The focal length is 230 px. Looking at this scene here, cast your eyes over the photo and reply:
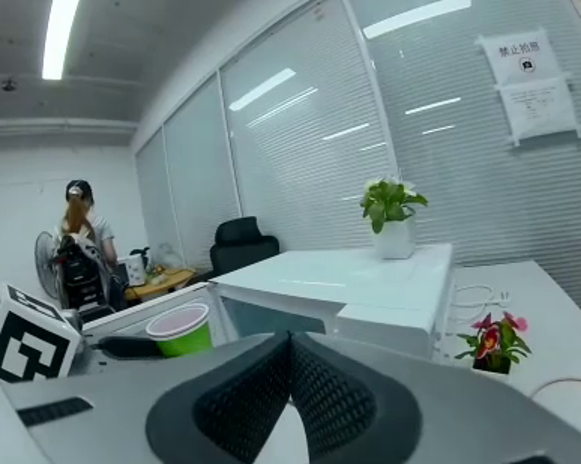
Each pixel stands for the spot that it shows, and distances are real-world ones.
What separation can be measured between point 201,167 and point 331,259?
1839 millimetres

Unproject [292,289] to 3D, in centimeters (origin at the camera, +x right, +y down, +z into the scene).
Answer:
(0.2, 9.0, 35.2)

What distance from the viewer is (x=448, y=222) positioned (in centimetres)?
93.2

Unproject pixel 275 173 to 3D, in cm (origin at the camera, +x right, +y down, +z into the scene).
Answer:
(-10.0, -39.1, 147.0)

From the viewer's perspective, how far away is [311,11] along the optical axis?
3.488ft

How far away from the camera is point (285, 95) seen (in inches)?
51.23

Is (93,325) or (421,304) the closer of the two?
(421,304)

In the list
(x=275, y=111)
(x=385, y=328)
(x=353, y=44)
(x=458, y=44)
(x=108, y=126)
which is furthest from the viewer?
(x=108, y=126)

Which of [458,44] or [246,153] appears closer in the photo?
[458,44]

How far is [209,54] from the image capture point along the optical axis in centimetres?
165.5

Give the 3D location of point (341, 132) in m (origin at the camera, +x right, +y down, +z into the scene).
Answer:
(0.282, -0.540, 1.151)

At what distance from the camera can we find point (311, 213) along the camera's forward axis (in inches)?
53.68

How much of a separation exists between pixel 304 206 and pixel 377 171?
0.493 m

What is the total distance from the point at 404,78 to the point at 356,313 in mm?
1165

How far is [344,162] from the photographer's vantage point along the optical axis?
117.9 centimetres

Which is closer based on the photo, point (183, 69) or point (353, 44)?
point (353, 44)

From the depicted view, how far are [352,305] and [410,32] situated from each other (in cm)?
131.7

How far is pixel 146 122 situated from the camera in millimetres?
2608

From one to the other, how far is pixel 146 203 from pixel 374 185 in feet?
11.405

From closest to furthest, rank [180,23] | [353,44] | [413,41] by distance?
[413,41], [353,44], [180,23]

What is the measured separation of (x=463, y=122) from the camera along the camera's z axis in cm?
79.9

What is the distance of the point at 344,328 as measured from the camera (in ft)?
0.778

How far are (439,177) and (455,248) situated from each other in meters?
0.339
